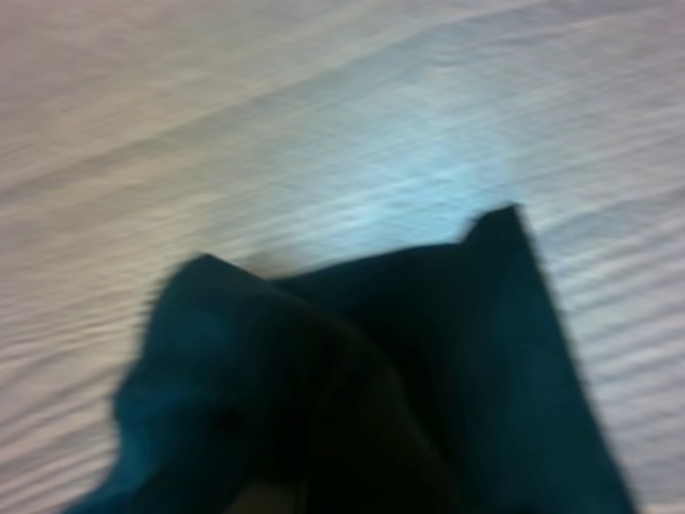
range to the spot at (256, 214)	8.6 inches
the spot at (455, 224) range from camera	8.1 inches
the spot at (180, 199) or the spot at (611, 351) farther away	the spot at (180, 199)
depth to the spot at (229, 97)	8.9 inches
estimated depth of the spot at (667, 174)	7.7 inches
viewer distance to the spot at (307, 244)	8.4 inches
